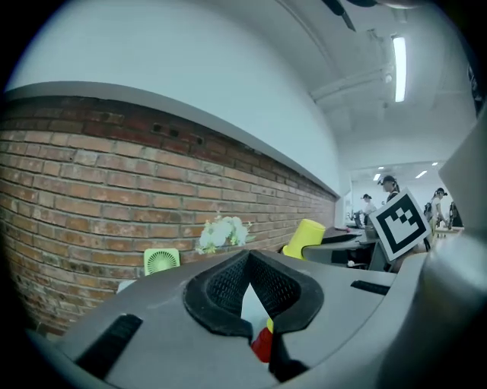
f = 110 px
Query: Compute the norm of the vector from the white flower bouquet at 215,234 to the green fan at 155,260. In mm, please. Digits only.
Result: 270
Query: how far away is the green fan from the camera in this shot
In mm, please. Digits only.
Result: 320
